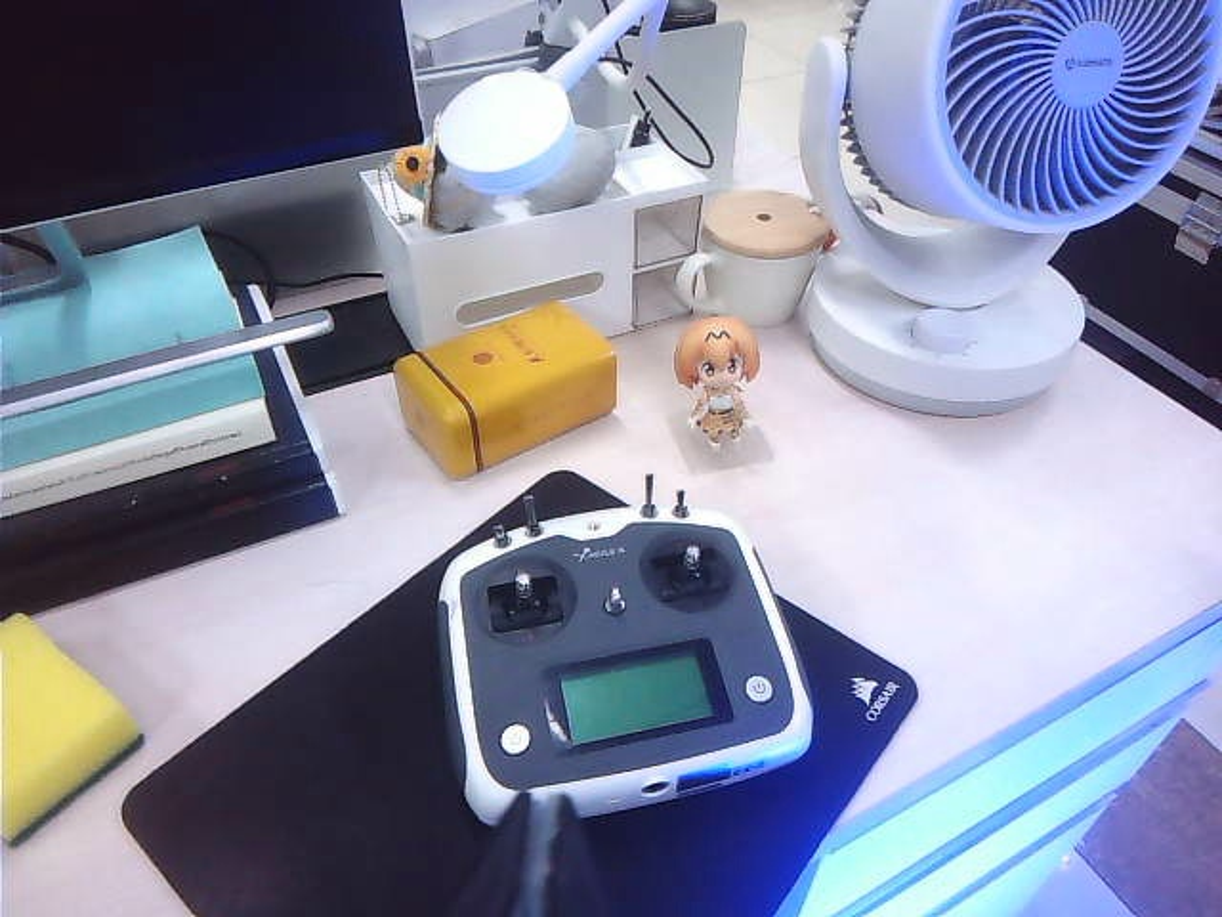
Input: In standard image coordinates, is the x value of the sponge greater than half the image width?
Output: No.
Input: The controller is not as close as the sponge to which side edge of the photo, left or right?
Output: Left.
